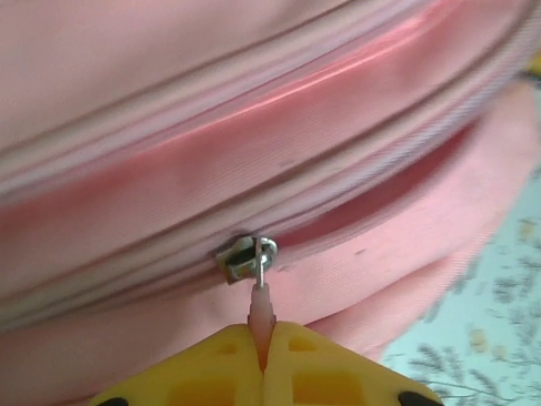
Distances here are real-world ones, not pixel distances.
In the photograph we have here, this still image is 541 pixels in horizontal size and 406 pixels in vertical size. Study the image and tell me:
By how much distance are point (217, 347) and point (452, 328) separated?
0.222 metres

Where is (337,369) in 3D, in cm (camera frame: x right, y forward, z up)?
(1.1, 7.3, -2.8)

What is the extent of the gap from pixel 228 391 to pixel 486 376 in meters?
0.249

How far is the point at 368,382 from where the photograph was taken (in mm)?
69

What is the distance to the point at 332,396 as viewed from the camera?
0.243 ft

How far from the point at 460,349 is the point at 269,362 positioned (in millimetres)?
226

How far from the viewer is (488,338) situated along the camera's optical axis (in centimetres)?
27.3

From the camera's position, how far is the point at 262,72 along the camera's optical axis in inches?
4.20

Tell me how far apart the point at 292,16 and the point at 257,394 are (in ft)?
0.297

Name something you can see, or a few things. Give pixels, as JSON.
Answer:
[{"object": "small metal slider", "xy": [249, 257]}]

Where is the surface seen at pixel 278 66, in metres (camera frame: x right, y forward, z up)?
(0.002, 0.107, 0.034)

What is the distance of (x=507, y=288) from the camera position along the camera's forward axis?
0.287 metres

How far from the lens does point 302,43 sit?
10.9cm

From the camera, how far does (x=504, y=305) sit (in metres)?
0.284

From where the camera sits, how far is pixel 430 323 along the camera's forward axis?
25.6 cm
